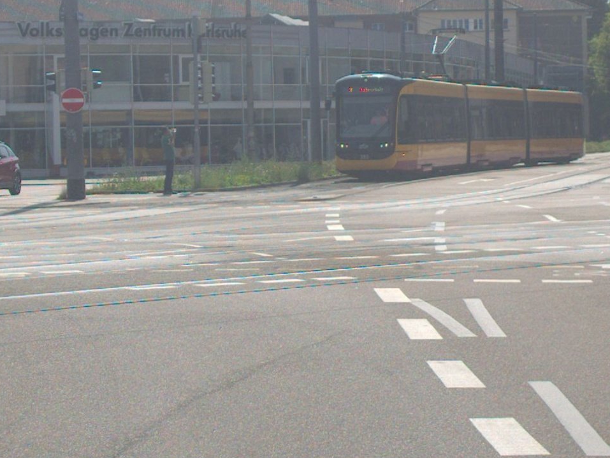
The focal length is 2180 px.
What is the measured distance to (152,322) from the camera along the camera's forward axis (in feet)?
58.6

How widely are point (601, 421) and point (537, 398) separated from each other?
0.89m

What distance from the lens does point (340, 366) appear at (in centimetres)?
1509

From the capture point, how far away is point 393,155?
2718 inches

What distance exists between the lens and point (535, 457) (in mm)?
11041

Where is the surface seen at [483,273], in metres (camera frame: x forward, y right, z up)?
(23.13, 1.88, -0.47)

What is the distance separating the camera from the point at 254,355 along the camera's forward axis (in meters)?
15.7

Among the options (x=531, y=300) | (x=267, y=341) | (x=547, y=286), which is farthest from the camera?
(x=547, y=286)

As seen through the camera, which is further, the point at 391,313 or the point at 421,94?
the point at 421,94

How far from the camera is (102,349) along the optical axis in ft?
52.5

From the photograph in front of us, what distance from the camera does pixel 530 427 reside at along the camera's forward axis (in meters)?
12.0

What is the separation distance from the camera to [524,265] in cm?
2407

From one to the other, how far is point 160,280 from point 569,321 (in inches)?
231

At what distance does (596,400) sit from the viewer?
43.9 feet

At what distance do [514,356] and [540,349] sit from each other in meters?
0.53

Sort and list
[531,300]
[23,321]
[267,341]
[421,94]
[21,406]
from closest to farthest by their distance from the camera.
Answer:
[21,406], [267,341], [23,321], [531,300], [421,94]

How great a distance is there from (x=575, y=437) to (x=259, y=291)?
30.4ft

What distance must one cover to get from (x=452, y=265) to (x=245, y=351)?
336 inches

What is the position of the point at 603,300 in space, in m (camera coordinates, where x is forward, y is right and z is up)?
(19.97, 2.72, -0.65)

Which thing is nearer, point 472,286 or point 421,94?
point 472,286

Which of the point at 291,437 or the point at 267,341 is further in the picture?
the point at 267,341

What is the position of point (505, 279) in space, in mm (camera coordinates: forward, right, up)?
(22145, 2019, -498)

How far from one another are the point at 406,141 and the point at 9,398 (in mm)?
56203
